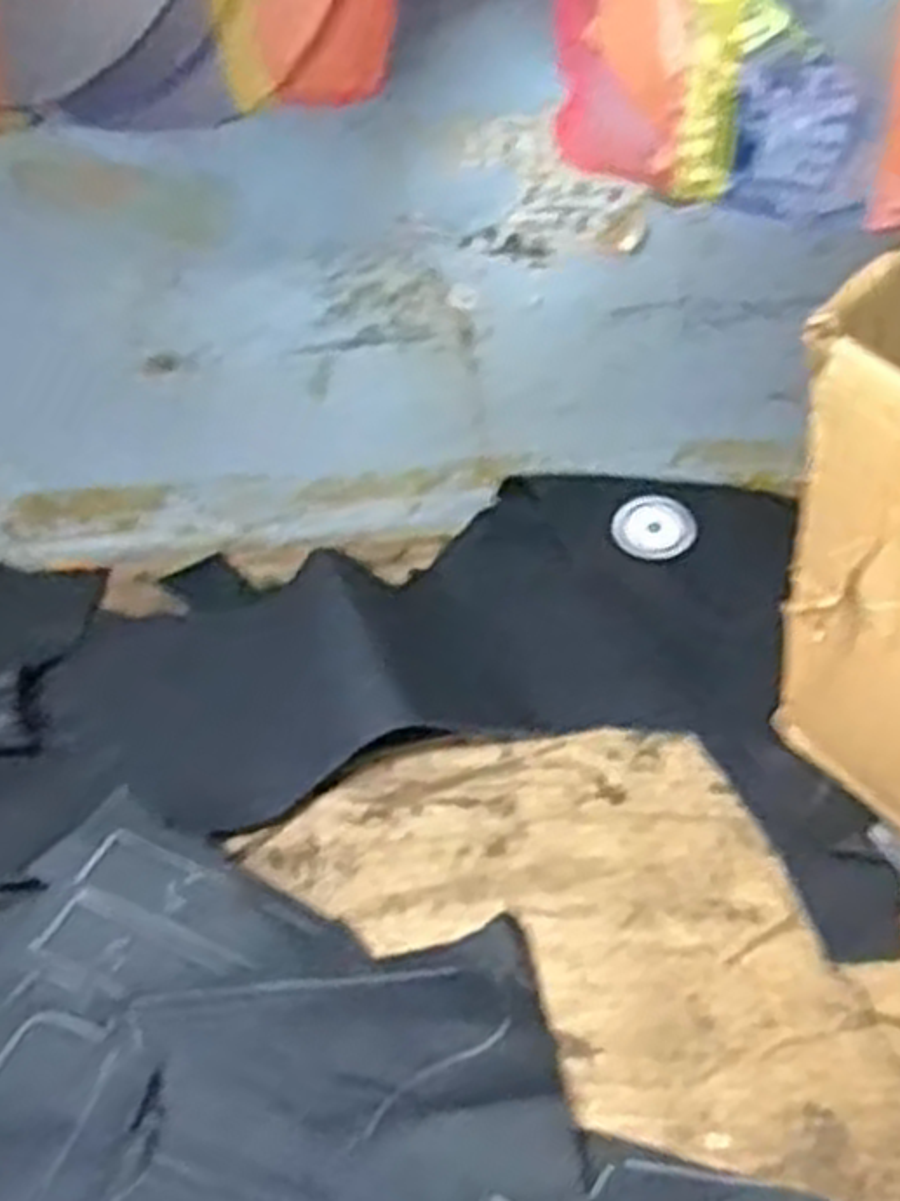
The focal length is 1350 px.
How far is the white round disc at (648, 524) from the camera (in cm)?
72.6
